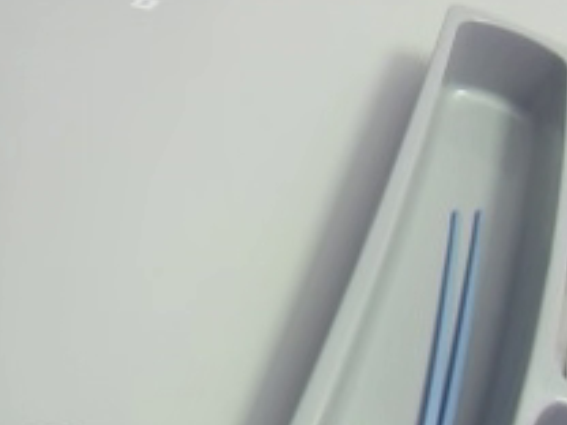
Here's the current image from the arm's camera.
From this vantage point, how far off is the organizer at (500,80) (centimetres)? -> 39.3 centimetres.
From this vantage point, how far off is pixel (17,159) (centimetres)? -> 34.2 centimetres.
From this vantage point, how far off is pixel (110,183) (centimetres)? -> 33.5 centimetres.
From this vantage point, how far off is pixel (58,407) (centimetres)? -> 25.2 centimetres.
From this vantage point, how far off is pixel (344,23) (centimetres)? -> 45.2 centimetres.
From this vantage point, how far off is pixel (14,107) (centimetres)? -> 36.9 centimetres.
